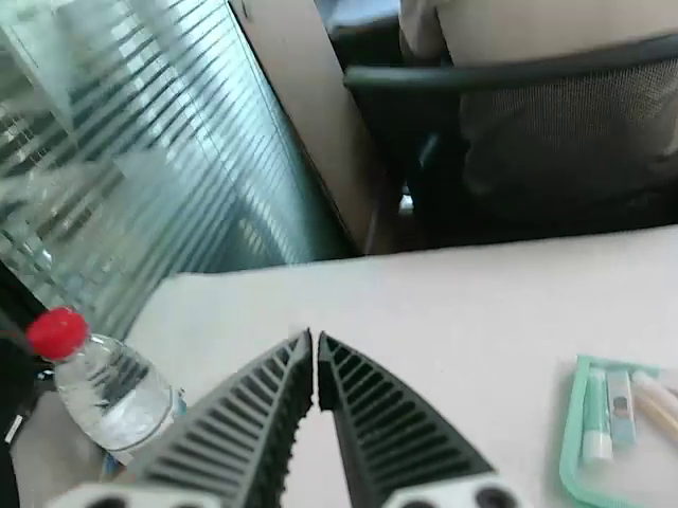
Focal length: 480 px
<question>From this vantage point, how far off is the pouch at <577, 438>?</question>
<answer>37.3cm.</answer>
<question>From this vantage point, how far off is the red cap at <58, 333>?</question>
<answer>30.1cm.</answer>
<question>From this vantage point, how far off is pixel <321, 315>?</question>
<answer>56.2cm.</answer>
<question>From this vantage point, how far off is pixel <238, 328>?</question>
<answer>59.0cm.</answer>
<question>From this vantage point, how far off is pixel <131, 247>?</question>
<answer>72.7cm.</answer>
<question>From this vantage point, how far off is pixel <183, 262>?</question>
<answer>81.3cm.</answer>
